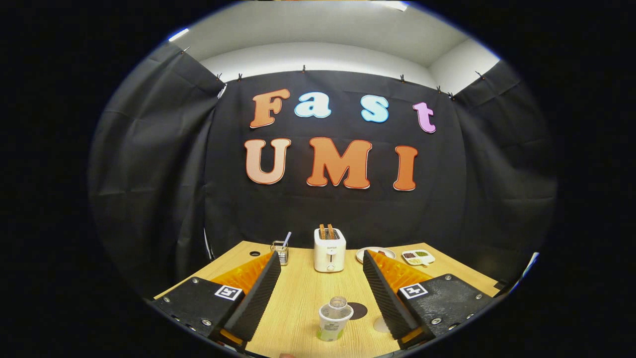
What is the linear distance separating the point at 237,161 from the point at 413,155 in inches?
42.56

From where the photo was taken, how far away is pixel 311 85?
35.34 inches

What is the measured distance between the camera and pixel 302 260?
0.673 metres

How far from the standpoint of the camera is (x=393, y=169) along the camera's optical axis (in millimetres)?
886

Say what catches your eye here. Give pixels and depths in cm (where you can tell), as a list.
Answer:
- small clear bottle (338, 303)
- plate (360, 254)
- small divided dish (418, 257): 62.0 cm
- dark round coaster (359, 310)
- white toaster (329, 251): 55.8 cm
- wire holder (280, 252)

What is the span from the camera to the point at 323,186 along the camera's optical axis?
874 millimetres

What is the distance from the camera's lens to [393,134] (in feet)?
2.930

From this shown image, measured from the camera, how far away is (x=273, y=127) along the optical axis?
888 mm

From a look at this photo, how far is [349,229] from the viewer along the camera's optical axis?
2.861 feet

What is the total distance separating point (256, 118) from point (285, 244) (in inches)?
33.88

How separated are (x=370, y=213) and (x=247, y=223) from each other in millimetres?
727

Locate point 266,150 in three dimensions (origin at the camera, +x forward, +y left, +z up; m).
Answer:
(0.882, 0.325, 0.229)

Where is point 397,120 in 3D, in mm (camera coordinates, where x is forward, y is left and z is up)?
(897, -483, 481)

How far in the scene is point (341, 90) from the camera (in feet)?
2.943

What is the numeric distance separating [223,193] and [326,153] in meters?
0.684
